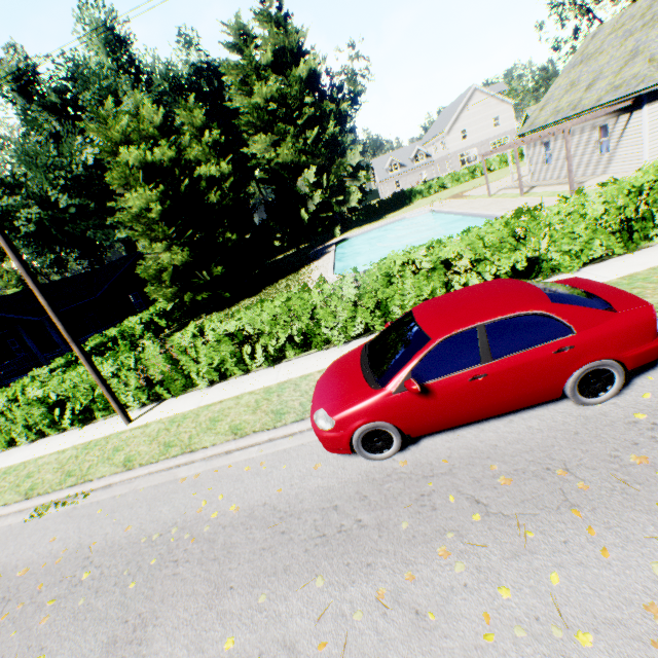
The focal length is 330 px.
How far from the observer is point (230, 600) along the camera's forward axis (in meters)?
3.76

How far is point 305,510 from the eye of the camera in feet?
14.9

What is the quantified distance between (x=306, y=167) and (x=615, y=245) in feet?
113

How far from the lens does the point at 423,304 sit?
17.9ft

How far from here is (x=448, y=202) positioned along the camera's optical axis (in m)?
31.9

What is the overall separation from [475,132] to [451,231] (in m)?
35.3

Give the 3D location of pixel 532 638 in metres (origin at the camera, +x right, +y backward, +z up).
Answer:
(1.62, -2.63, -2.48)

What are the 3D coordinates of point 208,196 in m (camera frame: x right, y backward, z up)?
(-9.15, -24.91, 10.00)

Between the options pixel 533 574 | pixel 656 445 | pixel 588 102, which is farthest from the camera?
pixel 588 102

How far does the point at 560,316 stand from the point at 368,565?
12.4ft

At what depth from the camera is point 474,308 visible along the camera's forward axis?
4.62 meters

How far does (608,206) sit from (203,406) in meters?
10.9

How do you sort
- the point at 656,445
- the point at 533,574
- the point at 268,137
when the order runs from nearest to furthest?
the point at 533,574
the point at 656,445
the point at 268,137

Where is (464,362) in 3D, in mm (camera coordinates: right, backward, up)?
(1799, -4379, -445)

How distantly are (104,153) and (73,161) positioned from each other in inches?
615

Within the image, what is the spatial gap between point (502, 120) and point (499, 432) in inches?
2447

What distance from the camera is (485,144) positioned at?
171ft

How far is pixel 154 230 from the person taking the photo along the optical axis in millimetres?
19391

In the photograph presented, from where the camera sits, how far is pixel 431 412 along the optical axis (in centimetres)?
453

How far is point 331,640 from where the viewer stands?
122 inches

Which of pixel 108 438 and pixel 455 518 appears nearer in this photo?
pixel 455 518

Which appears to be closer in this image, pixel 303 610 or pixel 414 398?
pixel 303 610
